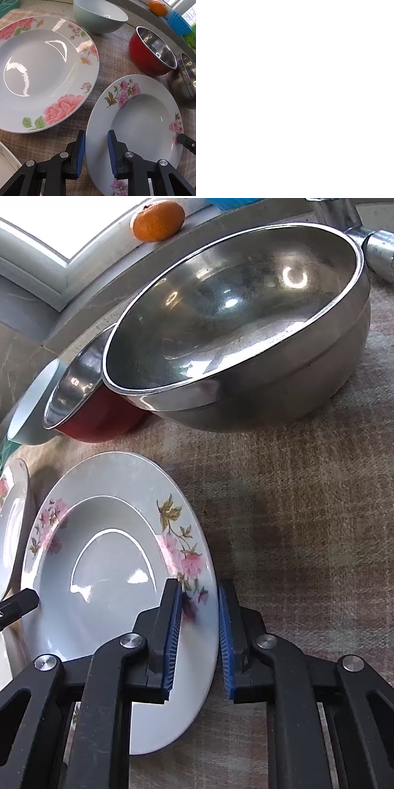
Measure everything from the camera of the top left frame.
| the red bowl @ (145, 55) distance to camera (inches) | 6.6 |
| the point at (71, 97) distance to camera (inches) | 4.8 |
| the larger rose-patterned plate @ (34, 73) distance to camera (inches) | 5.4 |
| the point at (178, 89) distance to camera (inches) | 7.7 |
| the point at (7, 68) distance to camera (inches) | 4.8 |
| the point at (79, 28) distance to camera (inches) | 5.9 |
